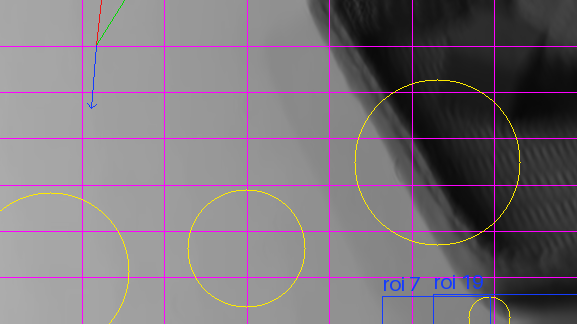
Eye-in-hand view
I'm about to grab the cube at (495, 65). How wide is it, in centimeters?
about 6.2 cm
